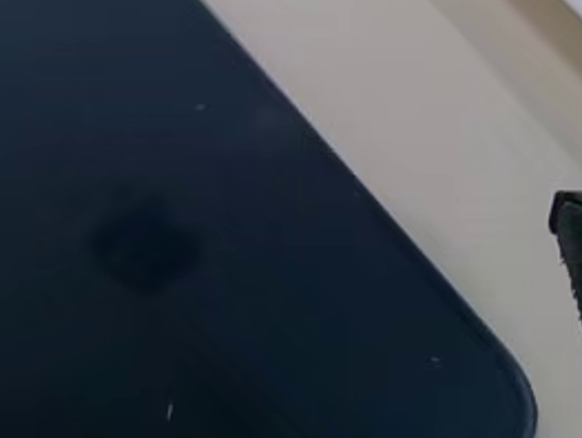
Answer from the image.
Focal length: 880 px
Q1. Estimate, in the real 3D scene, the distance from the point at (x=461, y=297) to the point at (x=392, y=45). Measure in centimeters. Answer in a sentence.
A1. The vector from the point at (x=461, y=297) to the point at (x=392, y=45) has a length of 6.2 centimetres.

Q2. How far away from the viewer does the point at (x=136, y=220) sit? Measure in centimeters. Answer in a sentence.
A2. From the viewpoint of this photo, the point at (x=136, y=220) is 14.7 centimetres away.

Q3. I'm trying to figure out if the point at (x=264, y=405) or the point at (x=576, y=127) is closer to the camera. Which? Answer in a sentence.
A3. In the comparison between the point at (x=264, y=405) and the point at (x=576, y=127), the closer to the camera is the point at (x=264, y=405).

Q4. How far does the point at (x=392, y=45) lie from the point of view of this shot? Measure in centimeters. Answer in a sentence.
A4. The distance from the camera to the point at (x=392, y=45) is 18.7 centimetres.

Q5. So how far away from us is the point at (x=253, y=102) in this picture? Measure in centimeters. Answer in a sentence.
A5. In this image, the depth of the point at (x=253, y=102) is roughly 16.6 centimetres.

Q6. If I'm looking through this camera, how far away is the point at (x=295, y=273)? Measure in centimeters. Answer in a sentence.
A6. The point at (x=295, y=273) lies at roughly 14.8 centimetres from the camera.

